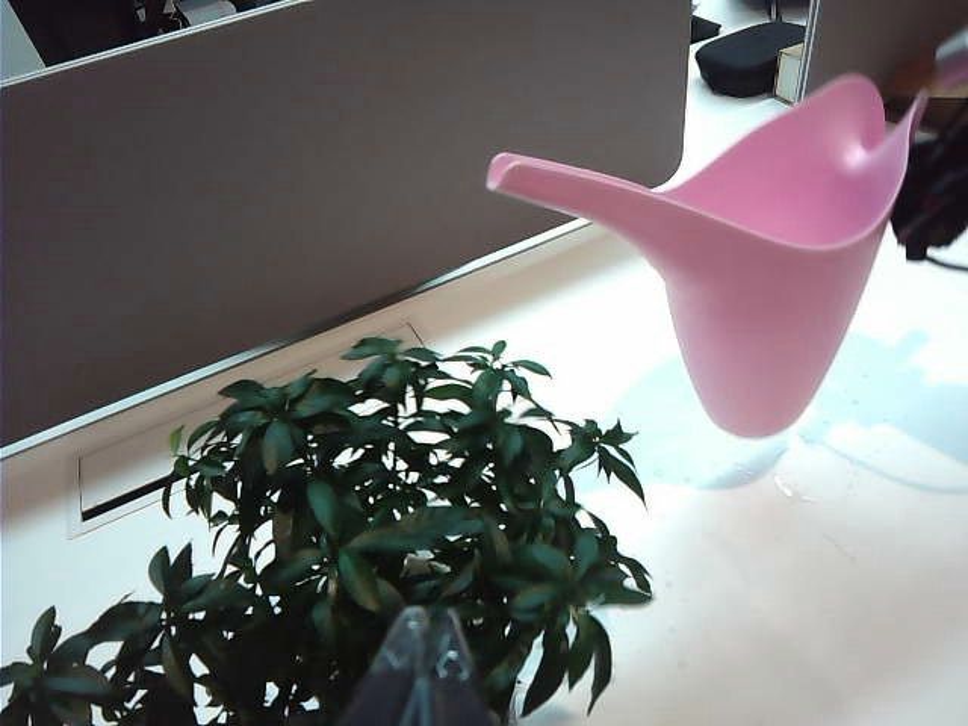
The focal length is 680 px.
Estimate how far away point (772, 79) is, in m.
1.11
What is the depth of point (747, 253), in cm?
38.0
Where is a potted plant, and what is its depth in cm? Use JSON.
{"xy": [412, 483], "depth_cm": 29.6}
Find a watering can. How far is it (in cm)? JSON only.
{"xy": [761, 245], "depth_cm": 37.5}
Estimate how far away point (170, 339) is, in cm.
73.8
